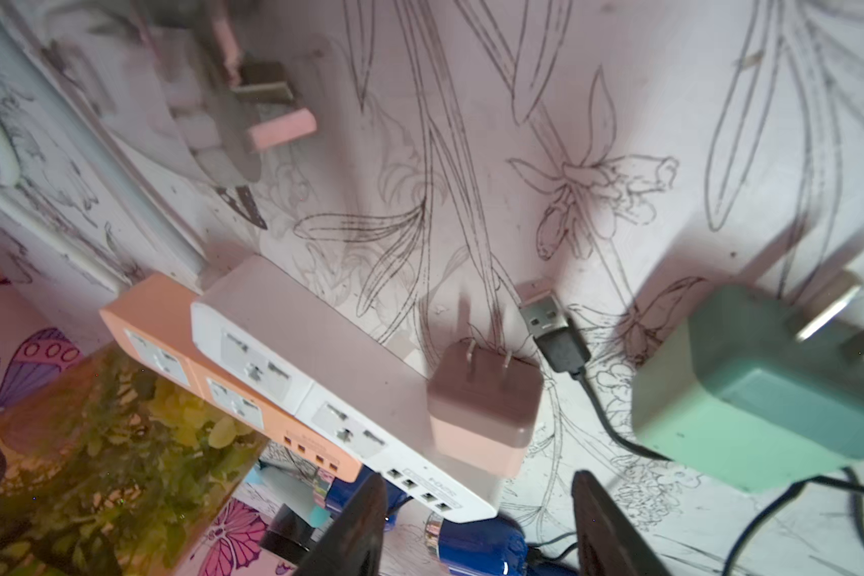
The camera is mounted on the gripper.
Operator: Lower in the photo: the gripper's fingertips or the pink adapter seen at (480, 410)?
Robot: the gripper's fingertips
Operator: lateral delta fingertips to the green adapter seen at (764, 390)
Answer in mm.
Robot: 62 millimetres right
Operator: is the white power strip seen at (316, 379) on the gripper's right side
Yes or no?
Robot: no
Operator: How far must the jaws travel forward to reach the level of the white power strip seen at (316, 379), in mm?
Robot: 51 millimetres
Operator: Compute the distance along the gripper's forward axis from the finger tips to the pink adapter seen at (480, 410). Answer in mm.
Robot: 30 millimetres
